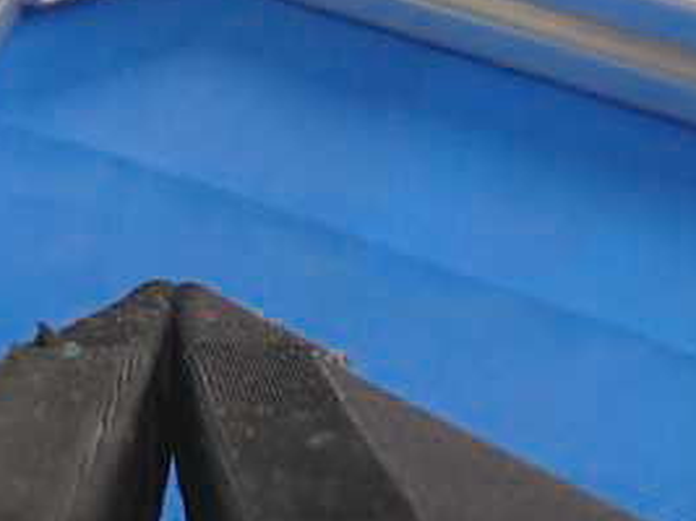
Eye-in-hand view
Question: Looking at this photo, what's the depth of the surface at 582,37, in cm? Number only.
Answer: 32.3

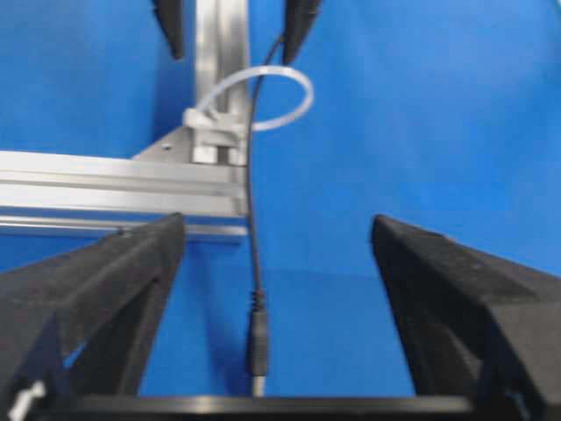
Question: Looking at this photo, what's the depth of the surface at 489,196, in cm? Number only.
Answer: 33.8

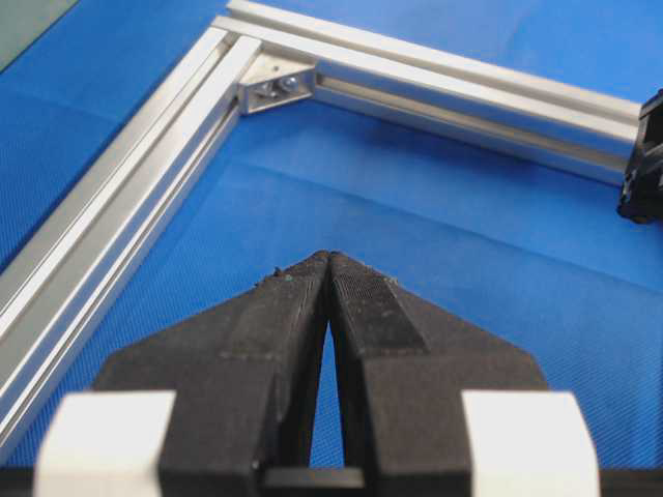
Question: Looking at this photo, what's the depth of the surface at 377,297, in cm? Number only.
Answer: 10.8

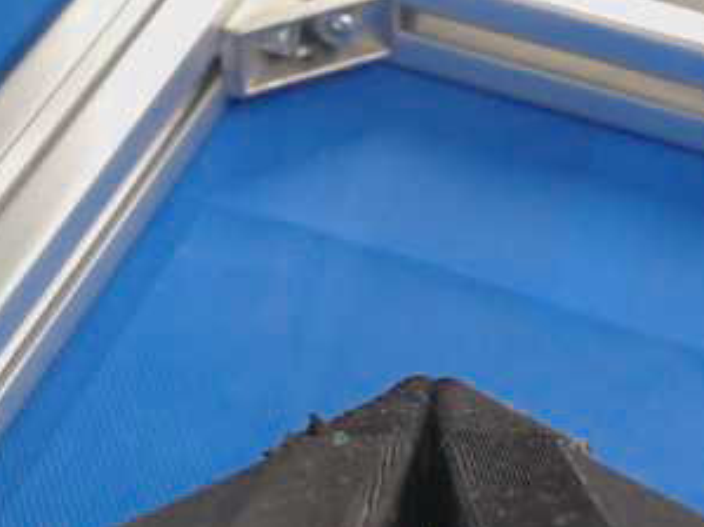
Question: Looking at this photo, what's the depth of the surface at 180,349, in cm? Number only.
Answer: 28.9

